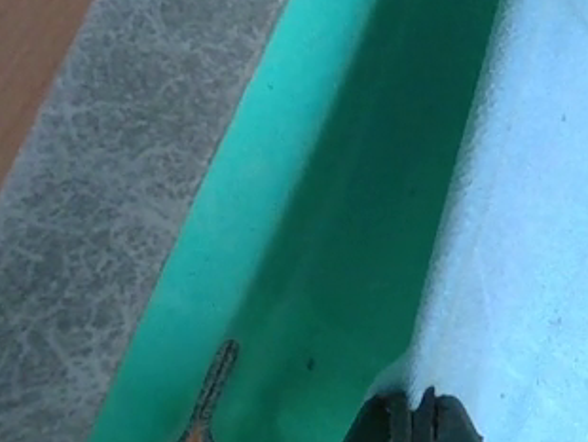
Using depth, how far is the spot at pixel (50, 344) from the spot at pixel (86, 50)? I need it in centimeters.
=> Between the spot at pixel (50, 344) and the spot at pixel (86, 50), the distance is 3 centimeters.
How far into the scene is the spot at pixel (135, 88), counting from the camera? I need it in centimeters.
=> In camera coordinates, the spot at pixel (135, 88) has a depth of 7 centimeters.
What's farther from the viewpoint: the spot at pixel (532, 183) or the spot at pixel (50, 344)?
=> Seen from the camera, of the spot at pixel (532, 183) and the spot at pixel (50, 344) the further one is the spot at pixel (532, 183).
